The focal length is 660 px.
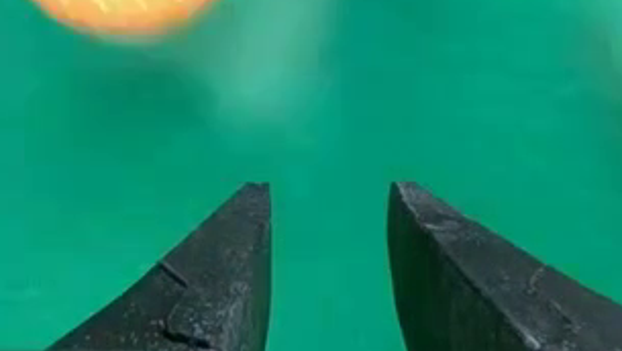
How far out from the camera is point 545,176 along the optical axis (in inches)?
15.14

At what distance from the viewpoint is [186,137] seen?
1.222 feet

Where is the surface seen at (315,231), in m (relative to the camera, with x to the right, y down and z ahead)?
(0.002, 0.027, 0.342)

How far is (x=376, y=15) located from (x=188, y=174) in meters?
0.193

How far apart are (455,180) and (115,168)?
18.5 centimetres

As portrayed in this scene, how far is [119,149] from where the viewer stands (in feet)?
1.186

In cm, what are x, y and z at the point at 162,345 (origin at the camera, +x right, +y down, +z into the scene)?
(-1.3, 1.5, 6.0)

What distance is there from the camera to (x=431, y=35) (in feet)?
1.499

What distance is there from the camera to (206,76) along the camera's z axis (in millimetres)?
407

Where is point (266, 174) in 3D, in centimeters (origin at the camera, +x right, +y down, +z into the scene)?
(-2.5, -0.1, 36.3)

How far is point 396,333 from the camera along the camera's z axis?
1.023 ft

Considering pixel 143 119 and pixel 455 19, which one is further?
pixel 455 19

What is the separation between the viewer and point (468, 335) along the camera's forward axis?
0.258 feet

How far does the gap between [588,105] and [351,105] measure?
0.153 metres

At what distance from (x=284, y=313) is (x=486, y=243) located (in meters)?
0.235

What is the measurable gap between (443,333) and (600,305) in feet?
0.068

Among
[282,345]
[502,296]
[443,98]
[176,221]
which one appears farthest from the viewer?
[443,98]

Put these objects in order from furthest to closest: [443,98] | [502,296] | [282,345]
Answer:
1. [443,98]
2. [282,345]
3. [502,296]

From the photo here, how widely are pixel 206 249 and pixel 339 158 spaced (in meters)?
0.298

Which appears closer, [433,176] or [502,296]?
[502,296]

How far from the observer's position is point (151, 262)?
1.051 ft

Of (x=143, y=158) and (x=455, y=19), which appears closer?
(x=143, y=158)

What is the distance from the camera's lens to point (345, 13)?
46.4 centimetres
